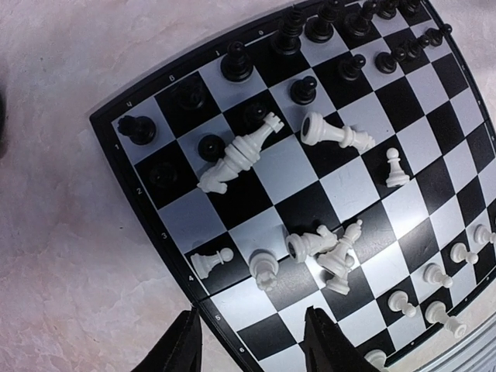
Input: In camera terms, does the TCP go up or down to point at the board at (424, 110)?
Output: up
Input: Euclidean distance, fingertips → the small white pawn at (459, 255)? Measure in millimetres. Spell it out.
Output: one hundred seventy-three millimetres
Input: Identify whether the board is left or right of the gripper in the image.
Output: right
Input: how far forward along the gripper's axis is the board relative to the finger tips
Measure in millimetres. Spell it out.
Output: one hundred six millimetres
